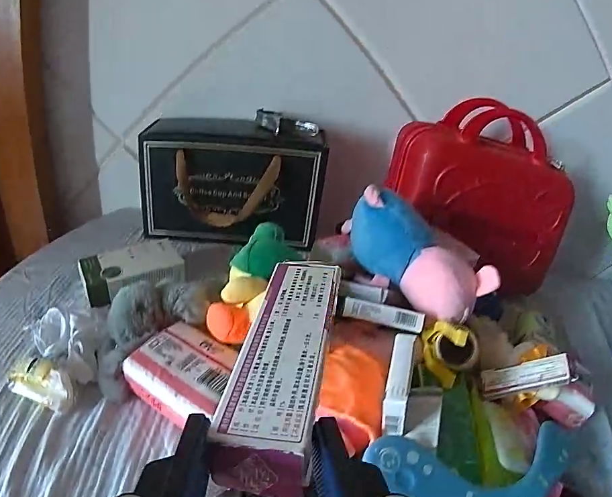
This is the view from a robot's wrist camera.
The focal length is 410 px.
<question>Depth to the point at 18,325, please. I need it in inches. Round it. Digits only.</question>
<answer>16</answer>
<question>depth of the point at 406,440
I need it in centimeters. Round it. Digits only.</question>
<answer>27</answer>
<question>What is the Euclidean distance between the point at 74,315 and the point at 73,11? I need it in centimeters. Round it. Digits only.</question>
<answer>42</answer>
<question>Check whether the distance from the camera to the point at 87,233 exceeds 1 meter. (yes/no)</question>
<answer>no</answer>
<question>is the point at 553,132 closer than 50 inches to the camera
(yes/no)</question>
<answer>yes</answer>
